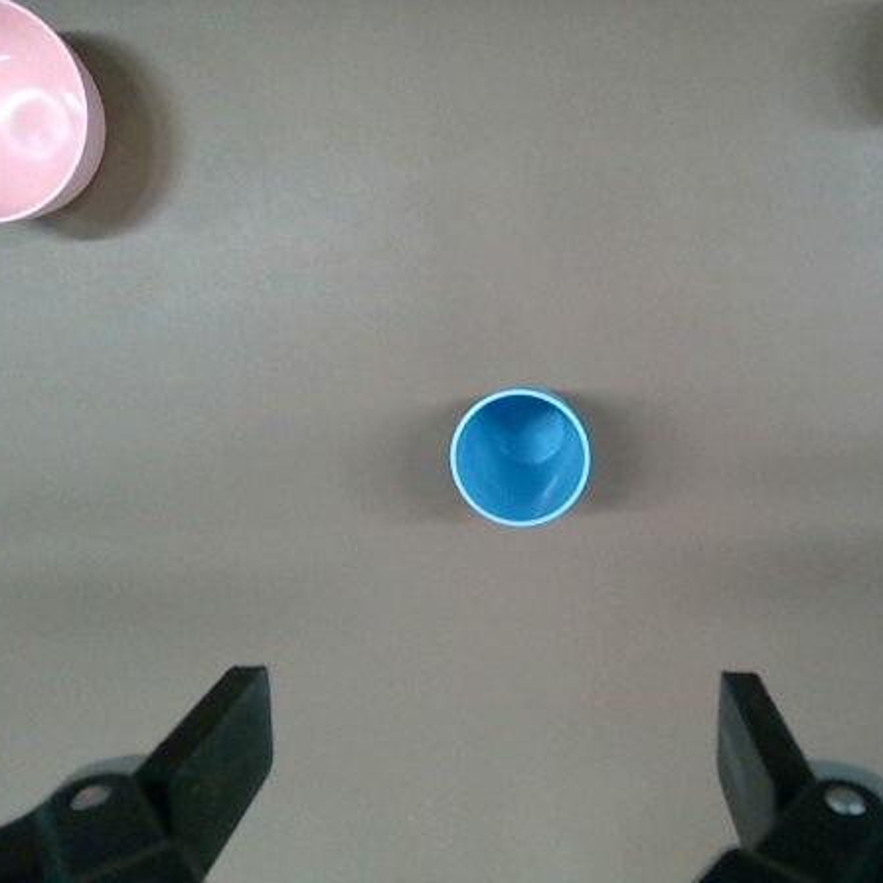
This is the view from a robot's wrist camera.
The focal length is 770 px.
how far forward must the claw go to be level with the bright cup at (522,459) 37 cm
